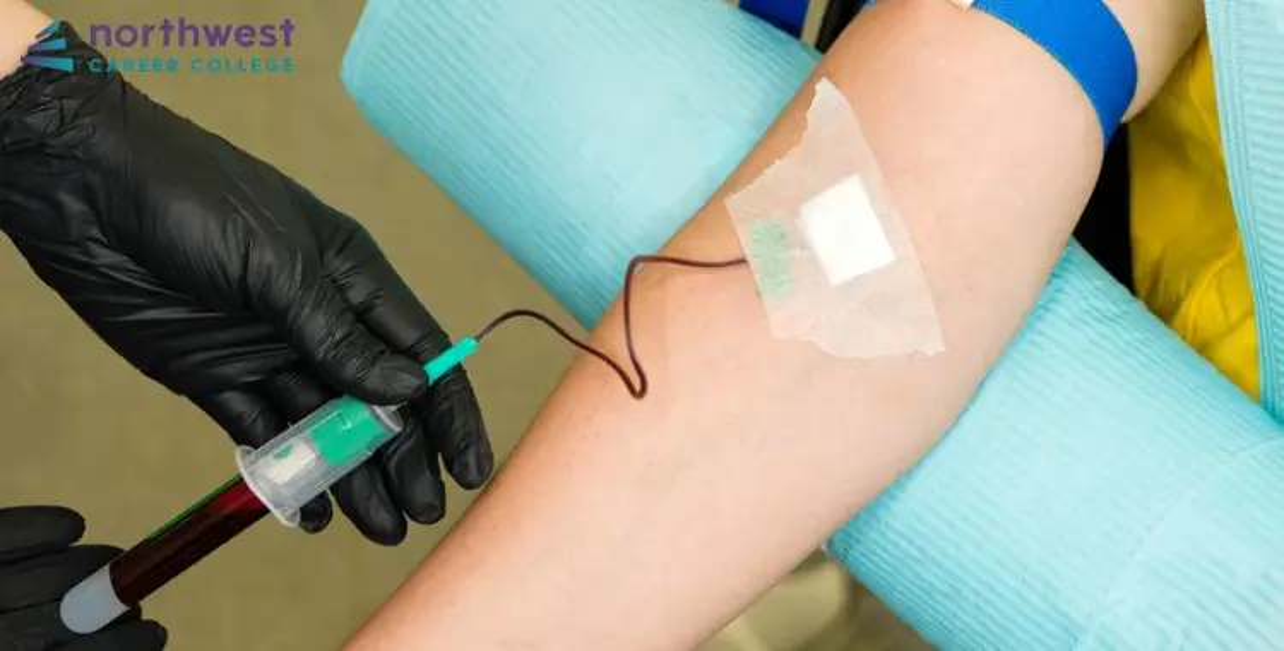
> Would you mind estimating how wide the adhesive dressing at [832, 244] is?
About 4.5 cm.
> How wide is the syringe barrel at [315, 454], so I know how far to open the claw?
About 2.2 cm.
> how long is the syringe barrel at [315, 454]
About 5.3 cm.
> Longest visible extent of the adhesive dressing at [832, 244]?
About 8.1 cm.
